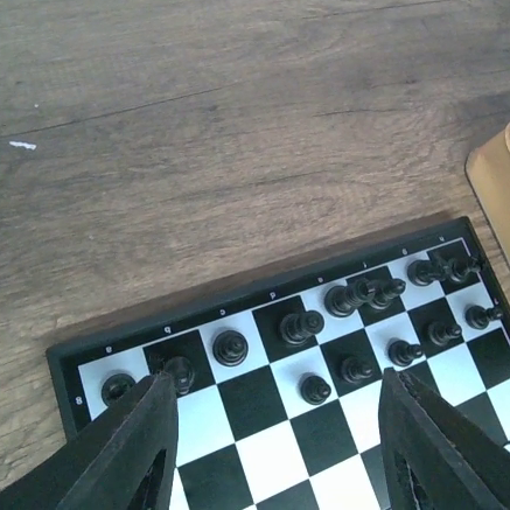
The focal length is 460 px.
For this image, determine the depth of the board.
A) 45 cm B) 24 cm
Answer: B)
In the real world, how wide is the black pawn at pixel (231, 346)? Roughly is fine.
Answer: 2 cm.
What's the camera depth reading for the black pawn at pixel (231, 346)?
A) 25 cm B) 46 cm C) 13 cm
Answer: A)
